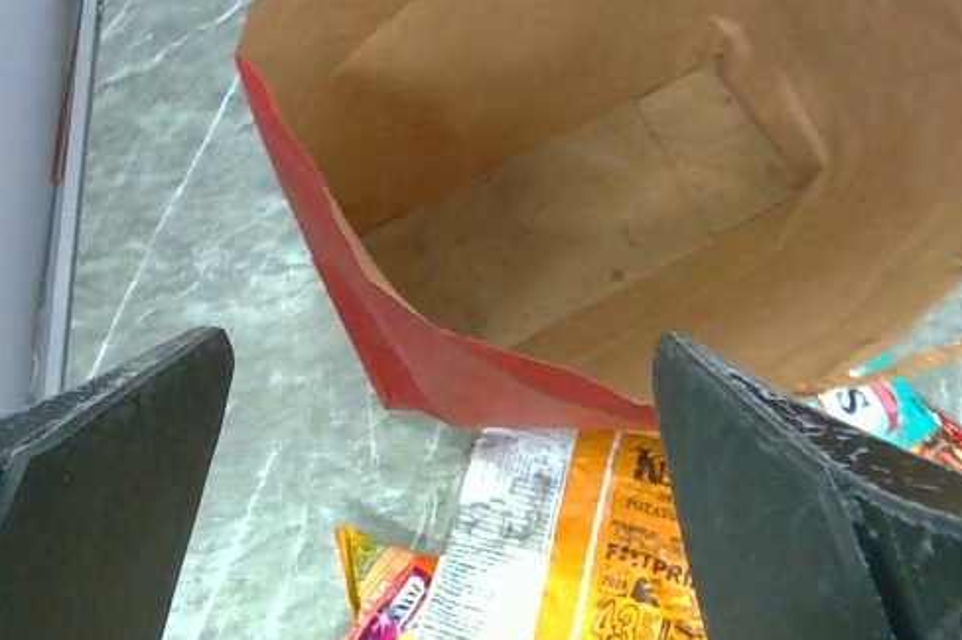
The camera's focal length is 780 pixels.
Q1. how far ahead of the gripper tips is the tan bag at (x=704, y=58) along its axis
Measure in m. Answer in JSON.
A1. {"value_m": 0.367}

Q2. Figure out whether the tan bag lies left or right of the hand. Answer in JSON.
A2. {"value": "right"}

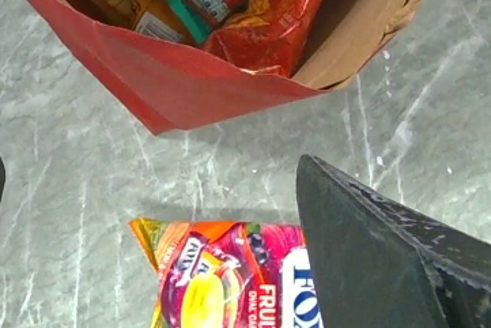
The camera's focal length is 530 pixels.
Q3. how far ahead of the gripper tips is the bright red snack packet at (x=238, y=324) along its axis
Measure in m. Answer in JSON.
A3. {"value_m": 0.043}

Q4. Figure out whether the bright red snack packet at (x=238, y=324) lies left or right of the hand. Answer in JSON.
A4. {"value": "right"}

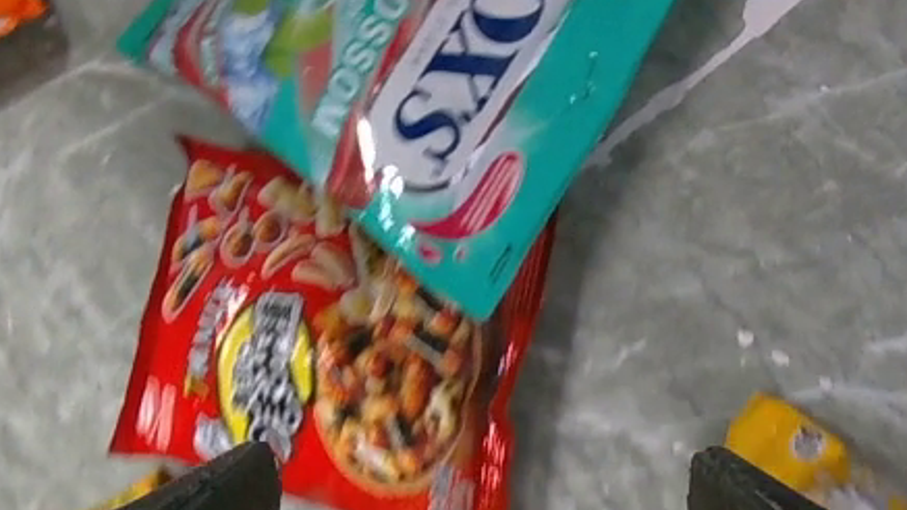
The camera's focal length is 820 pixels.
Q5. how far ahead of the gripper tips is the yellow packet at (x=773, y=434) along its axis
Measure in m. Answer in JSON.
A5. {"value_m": 0.040}

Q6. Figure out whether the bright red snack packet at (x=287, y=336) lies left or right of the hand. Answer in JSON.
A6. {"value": "left"}

